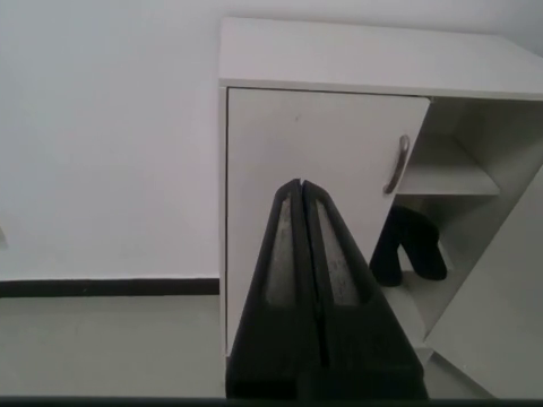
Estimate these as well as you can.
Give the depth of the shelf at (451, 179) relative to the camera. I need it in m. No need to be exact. 0.75
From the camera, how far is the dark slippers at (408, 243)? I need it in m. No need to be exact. 0.92
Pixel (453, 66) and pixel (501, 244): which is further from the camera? pixel (501, 244)
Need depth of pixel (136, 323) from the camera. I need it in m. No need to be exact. 1.11
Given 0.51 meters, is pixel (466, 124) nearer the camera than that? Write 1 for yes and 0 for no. 0
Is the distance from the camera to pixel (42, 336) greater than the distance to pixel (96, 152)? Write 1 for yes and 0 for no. 1
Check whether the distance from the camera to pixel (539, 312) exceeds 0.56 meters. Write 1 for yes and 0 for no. 1
